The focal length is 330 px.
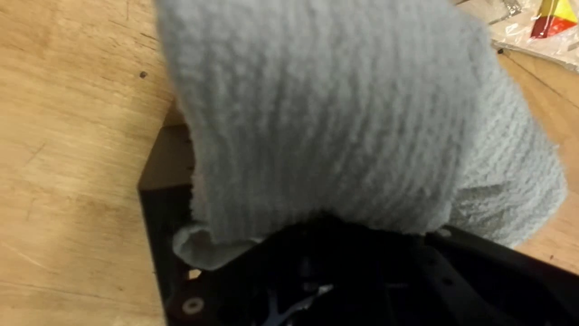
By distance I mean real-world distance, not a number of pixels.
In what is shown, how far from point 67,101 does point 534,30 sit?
0.35 meters

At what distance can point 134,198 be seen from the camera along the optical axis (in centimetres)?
23.4

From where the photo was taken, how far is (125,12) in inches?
7.96

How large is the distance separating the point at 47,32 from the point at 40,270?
0.516ft

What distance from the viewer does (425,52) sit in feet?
0.28

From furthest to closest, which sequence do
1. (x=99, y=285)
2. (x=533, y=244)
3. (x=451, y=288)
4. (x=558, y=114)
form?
(x=533, y=244) > (x=558, y=114) > (x=99, y=285) > (x=451, y=288)

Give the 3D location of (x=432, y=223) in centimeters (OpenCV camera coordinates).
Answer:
(4.6, 1.9, 10.9)

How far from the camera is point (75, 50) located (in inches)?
7.86

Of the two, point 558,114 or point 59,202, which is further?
point 558,114

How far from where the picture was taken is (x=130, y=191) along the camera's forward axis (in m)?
0.23

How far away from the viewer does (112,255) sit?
0.24 m

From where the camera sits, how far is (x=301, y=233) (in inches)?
4.49

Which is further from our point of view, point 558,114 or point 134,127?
point 558,114

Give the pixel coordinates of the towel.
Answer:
(316, 112)

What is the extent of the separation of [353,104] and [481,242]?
0.236 feet

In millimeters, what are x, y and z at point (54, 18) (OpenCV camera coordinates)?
(-137, -85, 193)

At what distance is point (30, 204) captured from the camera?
21.6cm
